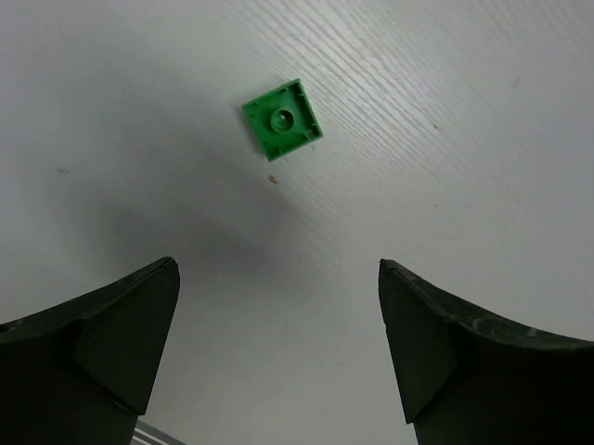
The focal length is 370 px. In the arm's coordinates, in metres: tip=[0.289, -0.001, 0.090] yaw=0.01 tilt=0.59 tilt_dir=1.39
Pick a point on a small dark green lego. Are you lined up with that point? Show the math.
Small dark green lego: pixel (281, 118)
Going straight down, the gripper lands at: (266, 213)
Offset right in the image ≈ 0.009 m
Offset up in the image ≈ 0.057 m
Image right, in the arm's axes = (cos(yaw), sin(yaw)) = (cos(0.01), sin(0.01)) = (1.000, 0.010)
Image up, in the arm's axes = (-sin(yaw), cos(yaw)) = (-0.010, 1.000)
Move = offset right × image right + offset up × image up = 0.009 × (1.000, 0.010) + 0.057 × (-0.010, 1.000) = (0.008, 0.057) m
Target = tip + move = (0.289, -0.001) + (0.008, 0.057) = (0.297, 0.056) m
Distance to move = √(0.008² + 0.057²) = 0.058 m
Lined up (within 0.02 m)? 0.058 ≥ 0.02, so no
